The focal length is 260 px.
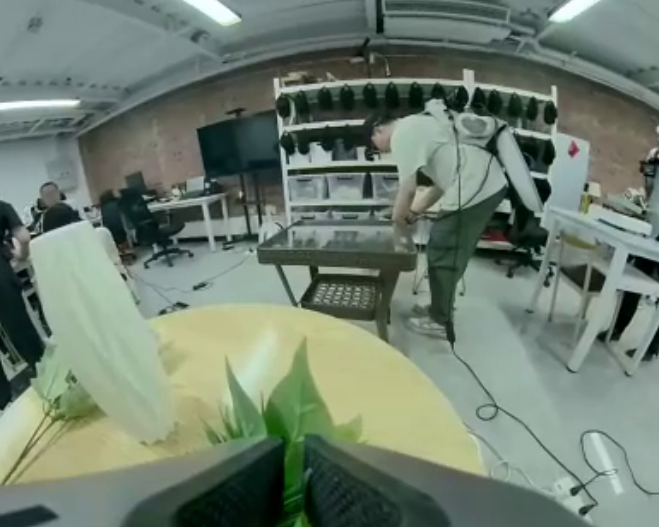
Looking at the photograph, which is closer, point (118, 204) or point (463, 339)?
point (463, 339)

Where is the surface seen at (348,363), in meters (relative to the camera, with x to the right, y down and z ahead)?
(0.026, 0.124, 0.309)

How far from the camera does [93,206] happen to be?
4069 mm

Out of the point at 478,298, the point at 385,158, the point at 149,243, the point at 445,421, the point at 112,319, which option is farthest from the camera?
the point at 149,243

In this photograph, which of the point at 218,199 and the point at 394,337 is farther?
the point at 218,199

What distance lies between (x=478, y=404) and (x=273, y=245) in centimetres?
119.6

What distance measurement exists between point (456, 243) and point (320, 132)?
2.123m

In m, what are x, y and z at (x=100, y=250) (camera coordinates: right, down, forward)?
(-0.164, -0.016, 0.146)

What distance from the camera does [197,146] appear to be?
11.786 ft

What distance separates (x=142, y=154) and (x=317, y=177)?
127.79 inches

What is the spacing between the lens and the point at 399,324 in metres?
1.661

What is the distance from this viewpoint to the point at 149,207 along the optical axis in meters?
3.448

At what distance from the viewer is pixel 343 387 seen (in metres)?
0.268

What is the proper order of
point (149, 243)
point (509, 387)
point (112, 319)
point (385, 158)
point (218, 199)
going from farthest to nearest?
point (218, 199) > point (149, 243) > point (385, 158) > point (509, 387) > point (112, 319)

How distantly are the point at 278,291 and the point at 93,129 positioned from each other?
5.204 m

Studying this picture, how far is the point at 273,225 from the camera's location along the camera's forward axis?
291.0cm

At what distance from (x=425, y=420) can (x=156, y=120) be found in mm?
5039

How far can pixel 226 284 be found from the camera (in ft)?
7.796

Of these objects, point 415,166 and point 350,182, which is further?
point 350,182

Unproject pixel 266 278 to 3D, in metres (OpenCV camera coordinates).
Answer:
(-0.620, 0.134, 2.488)

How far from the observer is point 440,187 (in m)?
1.324

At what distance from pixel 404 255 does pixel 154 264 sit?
354.4 centimetres

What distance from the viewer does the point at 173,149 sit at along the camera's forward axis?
3649 millimetres
